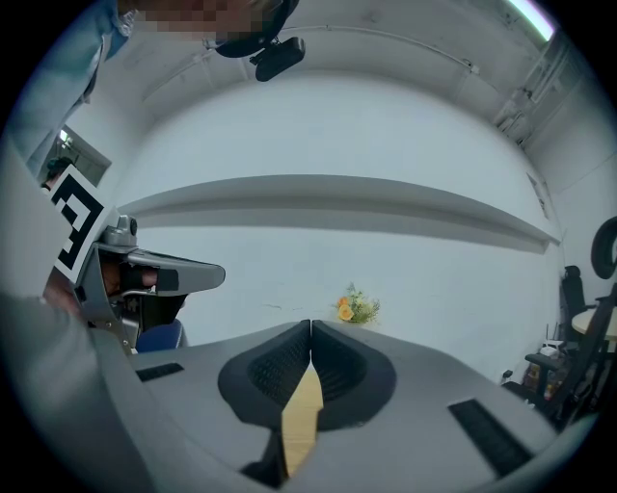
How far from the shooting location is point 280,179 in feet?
1.840

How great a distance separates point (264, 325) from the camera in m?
0.555

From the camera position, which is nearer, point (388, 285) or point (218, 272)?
point (218, 272)

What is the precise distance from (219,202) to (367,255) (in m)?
0.816

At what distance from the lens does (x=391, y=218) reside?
639 millimetres

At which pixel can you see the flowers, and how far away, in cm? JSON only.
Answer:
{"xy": [357, 305], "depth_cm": 42.0}

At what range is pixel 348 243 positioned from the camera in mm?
620

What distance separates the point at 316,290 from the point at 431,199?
691 millimetres

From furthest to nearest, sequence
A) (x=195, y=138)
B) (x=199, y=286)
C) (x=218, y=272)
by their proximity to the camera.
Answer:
(x=195, y=138) → (x=218, y=272) → (x=199, y=286)

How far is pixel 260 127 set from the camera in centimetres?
62.1

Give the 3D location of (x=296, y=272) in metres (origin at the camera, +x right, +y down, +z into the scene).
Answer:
(-0.056, 0.108, 0.602)

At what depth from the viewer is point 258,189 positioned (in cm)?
63.1

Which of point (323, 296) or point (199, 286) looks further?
point (323, 296)

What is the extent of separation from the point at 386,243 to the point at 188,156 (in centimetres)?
117.1

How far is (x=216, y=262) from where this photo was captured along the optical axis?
0.635 m

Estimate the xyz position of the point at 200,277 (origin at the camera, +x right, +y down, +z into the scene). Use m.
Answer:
(-0.115, 0.033, 0.130)

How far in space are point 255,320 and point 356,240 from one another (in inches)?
21.91

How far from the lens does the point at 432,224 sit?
24.35 inches
